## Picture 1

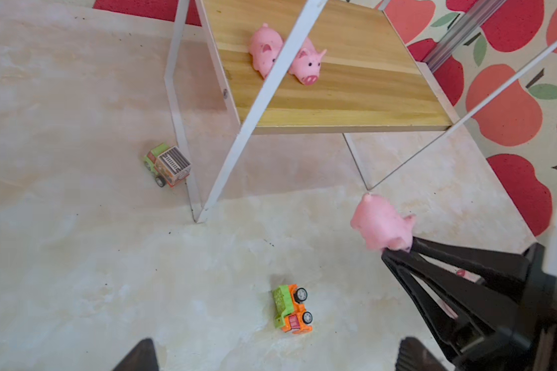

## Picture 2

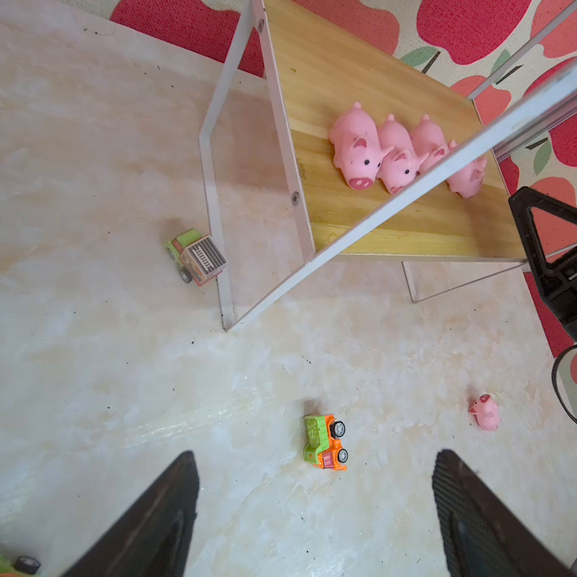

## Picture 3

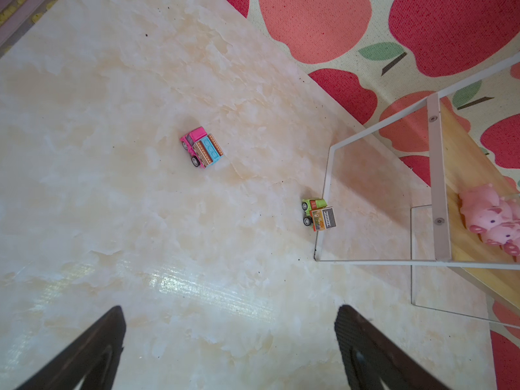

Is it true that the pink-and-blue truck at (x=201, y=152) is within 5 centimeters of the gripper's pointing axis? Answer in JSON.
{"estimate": true}
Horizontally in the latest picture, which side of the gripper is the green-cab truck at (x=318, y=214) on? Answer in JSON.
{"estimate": "right"}
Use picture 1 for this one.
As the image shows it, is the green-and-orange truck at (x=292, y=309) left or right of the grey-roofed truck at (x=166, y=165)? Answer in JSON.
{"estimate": "right"}
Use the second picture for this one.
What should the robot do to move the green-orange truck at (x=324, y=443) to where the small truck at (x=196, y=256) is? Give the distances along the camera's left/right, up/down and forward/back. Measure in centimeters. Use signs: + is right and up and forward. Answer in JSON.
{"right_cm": -10.9, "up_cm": 16.0, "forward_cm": -2.3}
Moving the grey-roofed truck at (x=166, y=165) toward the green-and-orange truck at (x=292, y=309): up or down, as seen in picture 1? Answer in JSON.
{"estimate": "down"}
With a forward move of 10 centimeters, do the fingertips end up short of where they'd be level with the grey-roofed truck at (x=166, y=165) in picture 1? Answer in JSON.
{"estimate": true}
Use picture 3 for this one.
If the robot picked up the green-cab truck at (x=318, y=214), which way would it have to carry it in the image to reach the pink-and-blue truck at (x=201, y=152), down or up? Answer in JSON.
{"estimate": "up"}
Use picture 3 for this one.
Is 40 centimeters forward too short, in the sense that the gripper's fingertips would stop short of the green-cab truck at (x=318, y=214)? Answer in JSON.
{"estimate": false}
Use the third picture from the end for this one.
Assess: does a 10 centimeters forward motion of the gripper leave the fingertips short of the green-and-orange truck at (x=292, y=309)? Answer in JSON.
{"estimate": true}
